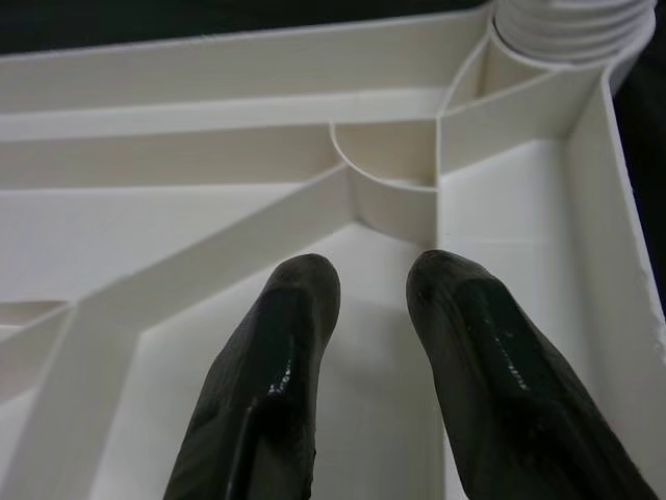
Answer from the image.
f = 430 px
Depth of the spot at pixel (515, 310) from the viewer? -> 6.6 cm
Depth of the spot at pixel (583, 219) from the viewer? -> 13.5 cm
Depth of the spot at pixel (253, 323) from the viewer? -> 6.7 cm
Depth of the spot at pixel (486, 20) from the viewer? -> 15.2 cm
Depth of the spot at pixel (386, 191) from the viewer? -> 14.1 cm
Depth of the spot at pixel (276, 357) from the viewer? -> 6.3 cm
